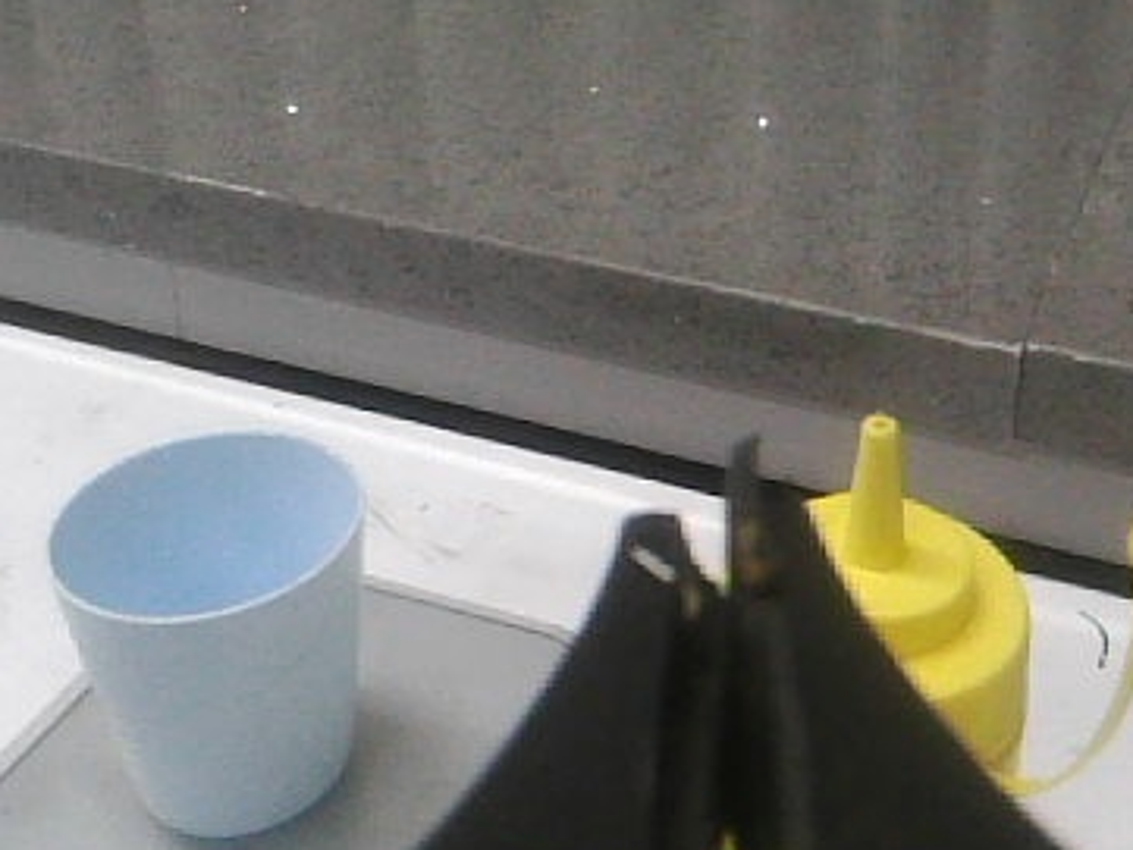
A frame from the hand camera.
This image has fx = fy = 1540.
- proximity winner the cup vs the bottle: bottle
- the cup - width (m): 0.07
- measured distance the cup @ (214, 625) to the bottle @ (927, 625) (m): 0.17
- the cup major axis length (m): 0.10
